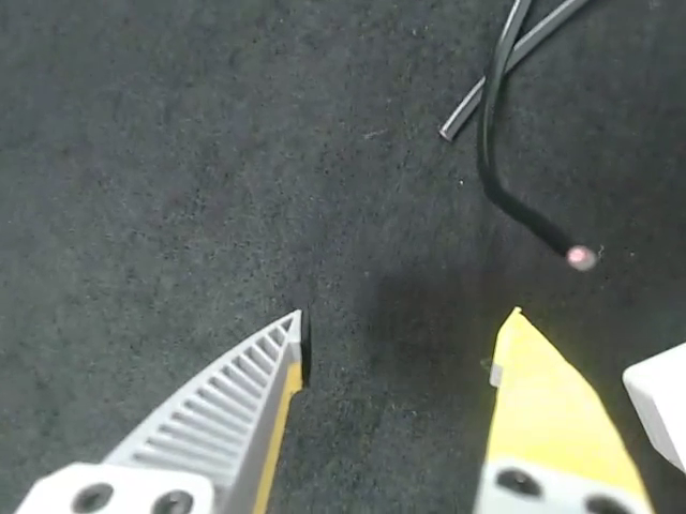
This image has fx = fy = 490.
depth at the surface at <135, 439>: 3.3 in
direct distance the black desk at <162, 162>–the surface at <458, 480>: 5.4 in
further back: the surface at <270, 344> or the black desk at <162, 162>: the black desk at <162, 162>
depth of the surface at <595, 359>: 5.9 in
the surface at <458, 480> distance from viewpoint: 6.1 in
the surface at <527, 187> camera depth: 5.9 in
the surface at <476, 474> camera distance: 6.1 in
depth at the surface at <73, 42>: 6.1 in
